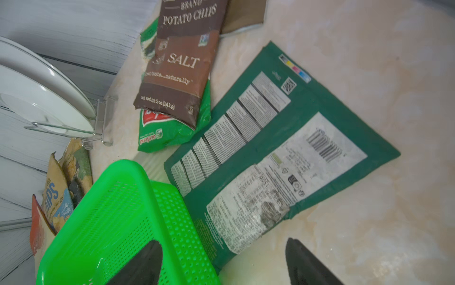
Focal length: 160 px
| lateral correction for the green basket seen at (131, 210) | Left |
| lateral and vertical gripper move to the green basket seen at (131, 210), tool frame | 0.169 meters left, 0.128 meters down |
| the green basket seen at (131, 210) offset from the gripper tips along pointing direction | 0.150 meters |
